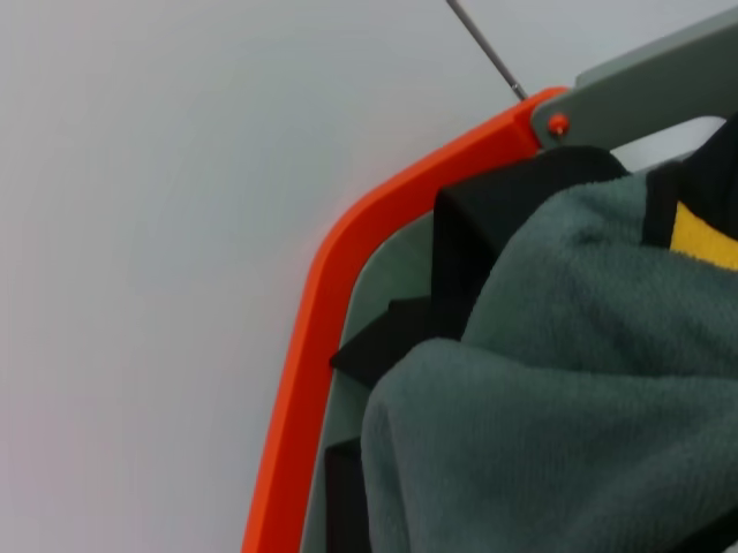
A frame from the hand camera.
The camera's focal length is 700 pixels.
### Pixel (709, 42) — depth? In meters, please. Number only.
0.254

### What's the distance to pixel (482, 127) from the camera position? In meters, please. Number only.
0.303

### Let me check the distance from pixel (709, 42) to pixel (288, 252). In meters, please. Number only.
0.192

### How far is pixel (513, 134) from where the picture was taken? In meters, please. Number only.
0.295

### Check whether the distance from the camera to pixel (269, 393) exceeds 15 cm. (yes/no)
Yes

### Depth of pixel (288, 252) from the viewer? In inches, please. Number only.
13.1

